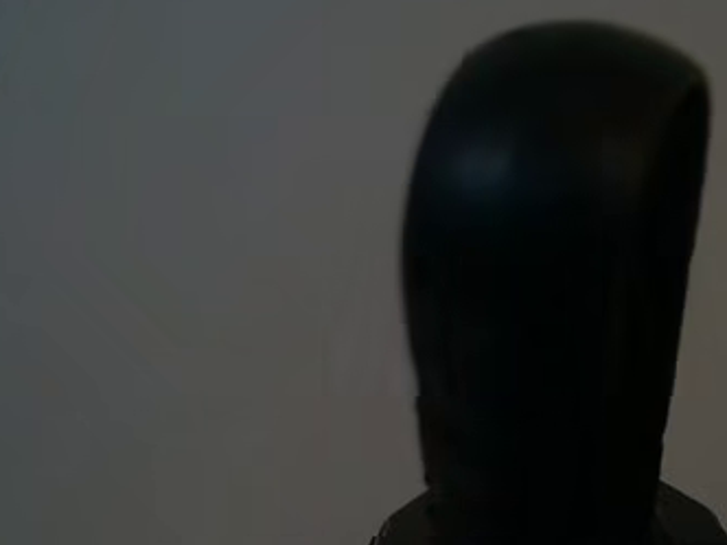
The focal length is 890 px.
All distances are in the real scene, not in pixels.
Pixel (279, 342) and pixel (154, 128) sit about 106 mm from each other.
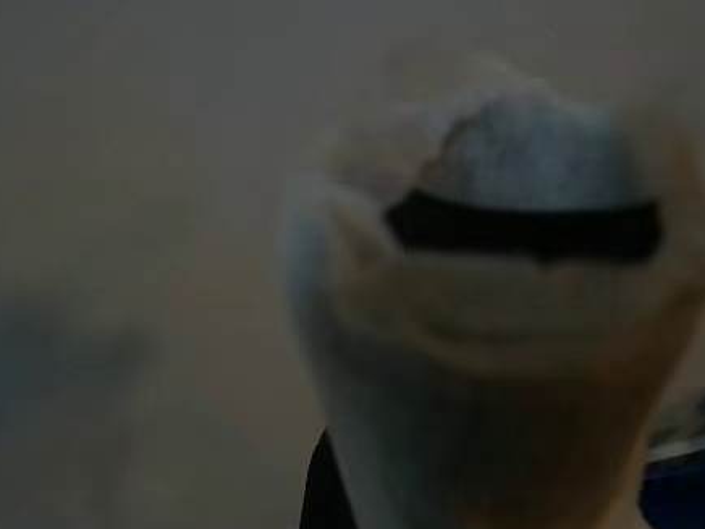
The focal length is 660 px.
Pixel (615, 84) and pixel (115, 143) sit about 276 mm from each other.
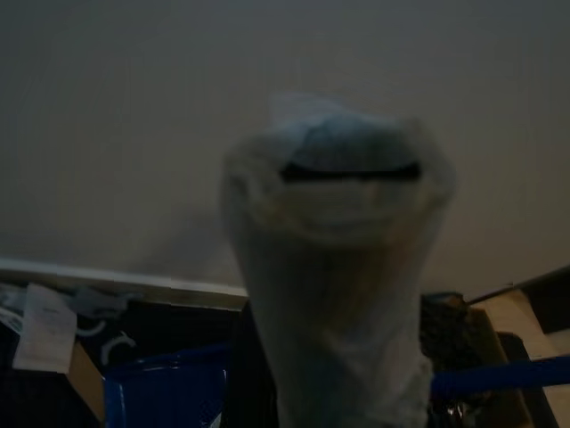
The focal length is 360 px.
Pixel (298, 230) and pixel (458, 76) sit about 354 mm from each other.
